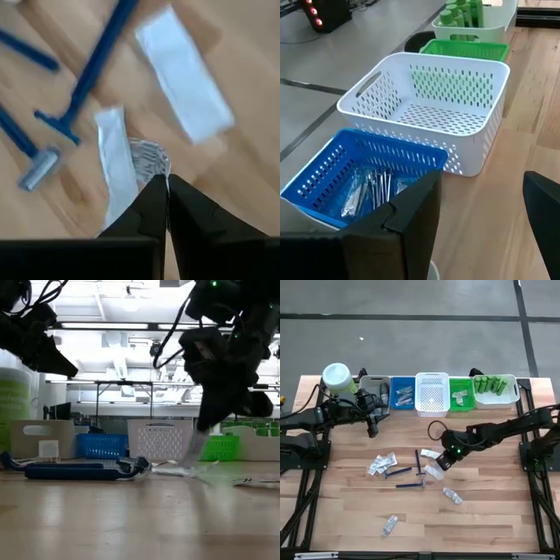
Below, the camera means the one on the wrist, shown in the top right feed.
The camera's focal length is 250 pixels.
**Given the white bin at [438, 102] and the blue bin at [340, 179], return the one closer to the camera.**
blue bin

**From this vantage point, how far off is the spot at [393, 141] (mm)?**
304

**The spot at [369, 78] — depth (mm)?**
375

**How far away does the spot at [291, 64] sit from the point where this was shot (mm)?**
2826

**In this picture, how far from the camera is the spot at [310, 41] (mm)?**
3177

